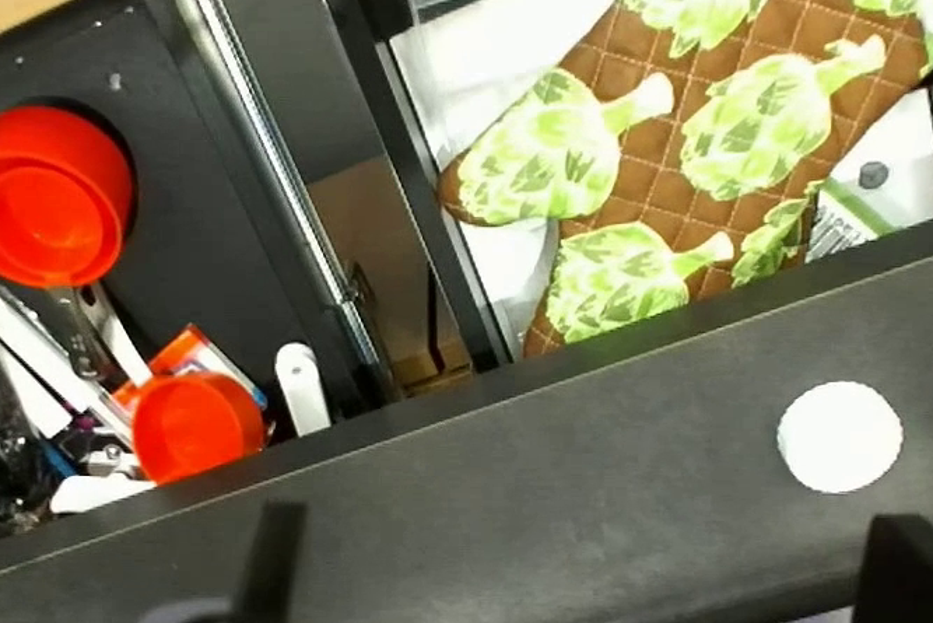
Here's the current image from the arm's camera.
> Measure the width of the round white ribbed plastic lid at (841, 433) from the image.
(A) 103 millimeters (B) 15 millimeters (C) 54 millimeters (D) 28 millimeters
C
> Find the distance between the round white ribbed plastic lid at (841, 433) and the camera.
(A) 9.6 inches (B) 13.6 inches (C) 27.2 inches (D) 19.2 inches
D
